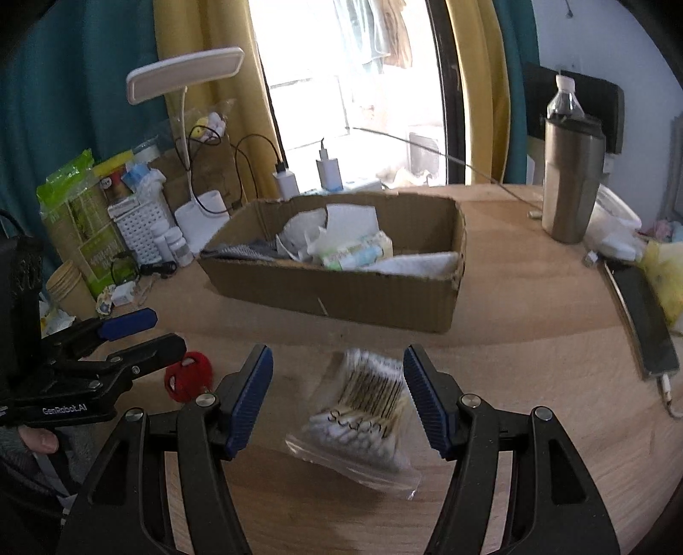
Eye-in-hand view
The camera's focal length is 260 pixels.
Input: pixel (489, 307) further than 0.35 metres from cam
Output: No.
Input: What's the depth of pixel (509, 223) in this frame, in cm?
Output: Looks like 30.7 centimetres.
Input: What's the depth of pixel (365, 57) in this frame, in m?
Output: It's about 1.163 metres away.
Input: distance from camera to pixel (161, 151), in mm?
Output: Maybe 479 millimetres.
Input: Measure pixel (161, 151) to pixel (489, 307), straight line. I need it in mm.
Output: About 714 millimetres apart.
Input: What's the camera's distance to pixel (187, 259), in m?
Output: Around 0.372 metres.
